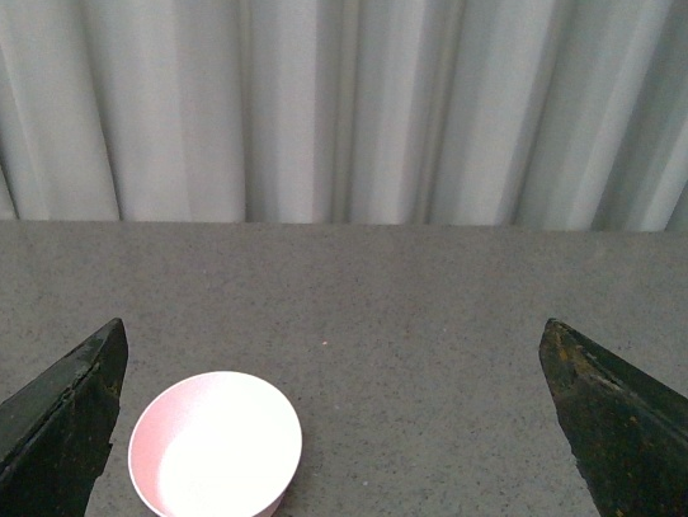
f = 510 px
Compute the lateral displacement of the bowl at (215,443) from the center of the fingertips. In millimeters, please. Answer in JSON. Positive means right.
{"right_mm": -64}
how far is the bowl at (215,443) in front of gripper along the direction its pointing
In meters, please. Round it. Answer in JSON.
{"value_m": 0.19}
